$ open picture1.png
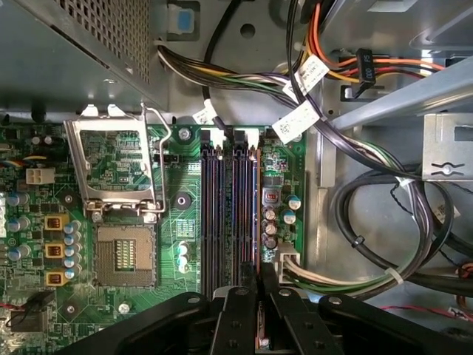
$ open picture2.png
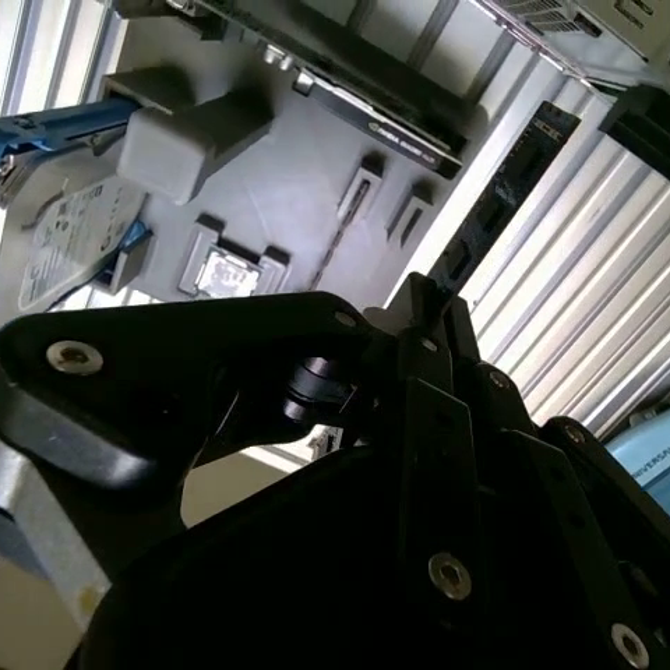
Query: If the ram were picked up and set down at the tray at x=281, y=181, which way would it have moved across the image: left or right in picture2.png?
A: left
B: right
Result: A
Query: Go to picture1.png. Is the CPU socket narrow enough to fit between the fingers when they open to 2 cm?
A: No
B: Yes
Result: A
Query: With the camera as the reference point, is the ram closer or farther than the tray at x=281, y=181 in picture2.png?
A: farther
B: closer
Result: B
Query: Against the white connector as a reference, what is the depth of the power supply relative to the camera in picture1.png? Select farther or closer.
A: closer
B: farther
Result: A
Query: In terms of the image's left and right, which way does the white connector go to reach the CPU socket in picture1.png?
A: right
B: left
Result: B
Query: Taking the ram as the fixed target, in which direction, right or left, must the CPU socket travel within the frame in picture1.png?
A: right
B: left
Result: A
